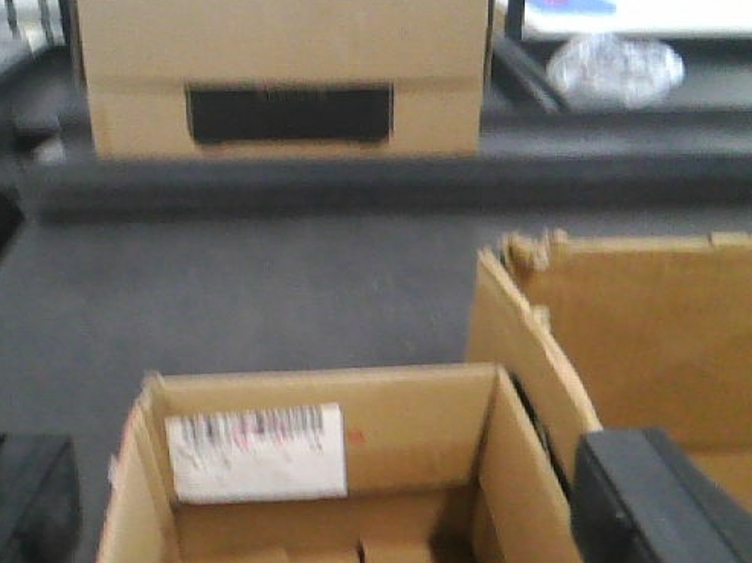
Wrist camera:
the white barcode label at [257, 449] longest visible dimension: 97 mm
